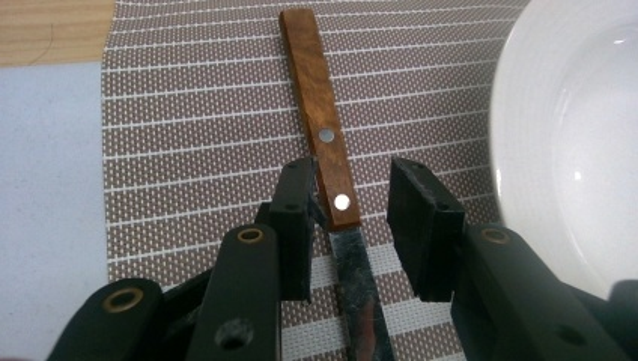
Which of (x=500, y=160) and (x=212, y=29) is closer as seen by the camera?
(x=500, y=160)

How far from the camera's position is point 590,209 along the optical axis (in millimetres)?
143

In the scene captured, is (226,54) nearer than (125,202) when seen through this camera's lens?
No

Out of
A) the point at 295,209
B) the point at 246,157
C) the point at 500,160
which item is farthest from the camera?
the point at 246,157

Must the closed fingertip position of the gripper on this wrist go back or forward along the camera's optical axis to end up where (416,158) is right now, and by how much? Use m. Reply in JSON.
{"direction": "forward", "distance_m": 0.033}

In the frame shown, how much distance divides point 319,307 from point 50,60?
0.555ft

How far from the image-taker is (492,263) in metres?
0.060

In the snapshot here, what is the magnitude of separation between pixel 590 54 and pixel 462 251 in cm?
13.3

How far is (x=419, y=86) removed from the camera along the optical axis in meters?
0.154

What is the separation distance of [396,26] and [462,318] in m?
0.144

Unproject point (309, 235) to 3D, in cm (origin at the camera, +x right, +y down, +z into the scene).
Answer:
(-0.2, 1.3, 8.1)

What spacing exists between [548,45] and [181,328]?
6.22 inches

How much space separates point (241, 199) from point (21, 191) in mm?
80

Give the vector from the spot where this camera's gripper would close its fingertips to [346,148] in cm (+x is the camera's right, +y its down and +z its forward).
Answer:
(0.2, -1.6, 3.1)

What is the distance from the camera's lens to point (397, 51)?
0.159 metres

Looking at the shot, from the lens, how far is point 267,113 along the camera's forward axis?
0.462 ft

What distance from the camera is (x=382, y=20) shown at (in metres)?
0.166

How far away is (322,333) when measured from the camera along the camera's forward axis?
0.121 meters

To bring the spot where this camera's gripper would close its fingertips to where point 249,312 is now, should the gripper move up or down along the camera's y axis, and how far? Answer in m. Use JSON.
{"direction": "down", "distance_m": 0.020}

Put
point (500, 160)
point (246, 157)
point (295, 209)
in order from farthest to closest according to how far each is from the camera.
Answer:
point (246, 157) > point (500, 160) > point (295, 209)

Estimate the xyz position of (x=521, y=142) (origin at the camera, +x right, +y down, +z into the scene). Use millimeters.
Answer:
(73, -14, 117)

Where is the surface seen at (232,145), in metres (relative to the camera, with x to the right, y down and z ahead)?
(-0.036, -0.015, 0.135)

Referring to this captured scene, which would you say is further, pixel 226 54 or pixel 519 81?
pixel 226 54

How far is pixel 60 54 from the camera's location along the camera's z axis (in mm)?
156

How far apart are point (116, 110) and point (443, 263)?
0.134 metres

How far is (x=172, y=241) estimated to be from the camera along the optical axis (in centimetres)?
12.3

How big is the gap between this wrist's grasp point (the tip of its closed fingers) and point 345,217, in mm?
18
